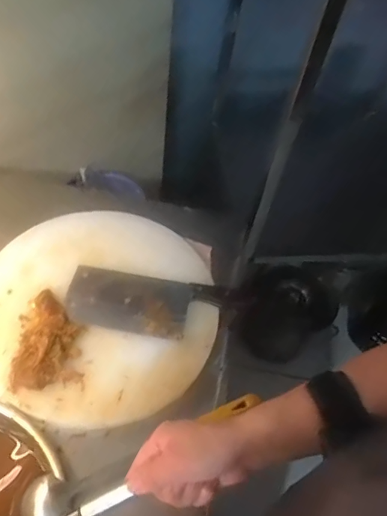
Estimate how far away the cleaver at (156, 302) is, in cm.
69.4
